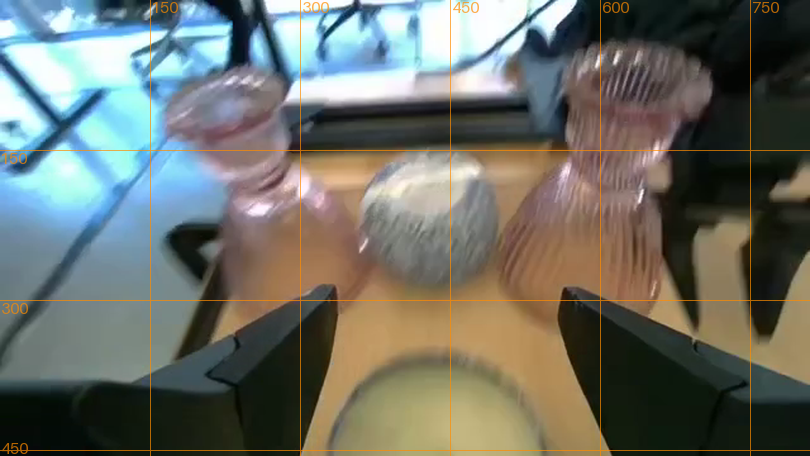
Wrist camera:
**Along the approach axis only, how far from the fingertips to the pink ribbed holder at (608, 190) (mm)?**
36 mm in the pointing direction.

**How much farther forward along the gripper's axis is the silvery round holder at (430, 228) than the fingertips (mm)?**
About 53 mm along the axis.

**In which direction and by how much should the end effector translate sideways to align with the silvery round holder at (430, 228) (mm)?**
It comes to 2 mm left.

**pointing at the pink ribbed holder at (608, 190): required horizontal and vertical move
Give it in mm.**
The offset is 56 mm right and 22 mm up.

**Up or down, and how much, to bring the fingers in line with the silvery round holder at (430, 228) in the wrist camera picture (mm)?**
Jog 3 mm up.

